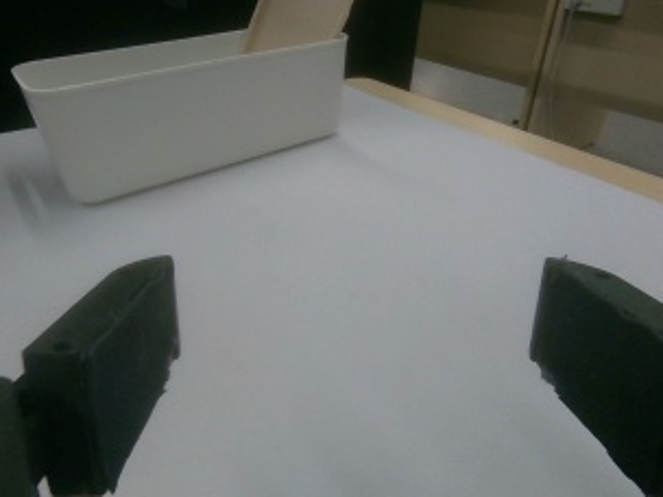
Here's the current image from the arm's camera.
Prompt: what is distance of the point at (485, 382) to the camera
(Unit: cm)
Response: 23.3

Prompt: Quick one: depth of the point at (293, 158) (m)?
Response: 0.439

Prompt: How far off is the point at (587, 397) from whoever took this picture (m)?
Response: 0.088

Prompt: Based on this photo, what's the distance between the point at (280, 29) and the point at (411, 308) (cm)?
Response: 31.2

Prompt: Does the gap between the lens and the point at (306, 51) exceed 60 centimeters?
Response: No.

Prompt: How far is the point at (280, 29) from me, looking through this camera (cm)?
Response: 44.7

